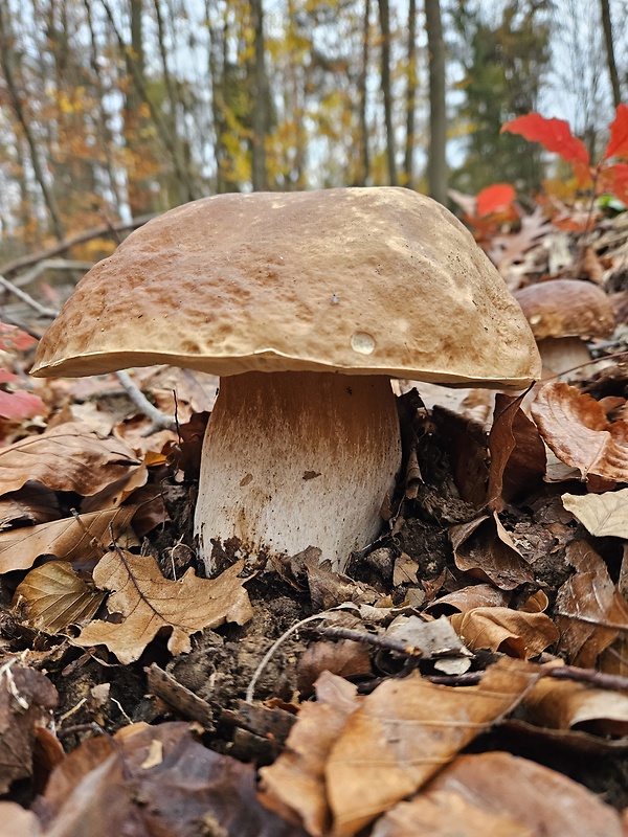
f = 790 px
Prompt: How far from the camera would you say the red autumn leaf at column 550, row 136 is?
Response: 47 centimetres

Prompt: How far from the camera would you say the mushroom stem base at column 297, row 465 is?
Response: 28 centimetres

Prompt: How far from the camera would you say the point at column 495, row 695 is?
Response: 20 centimetres

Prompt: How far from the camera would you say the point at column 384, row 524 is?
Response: 30 centimetres

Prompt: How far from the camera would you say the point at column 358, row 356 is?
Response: 22 centimetres

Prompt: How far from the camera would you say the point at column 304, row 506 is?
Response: 28 centimetres

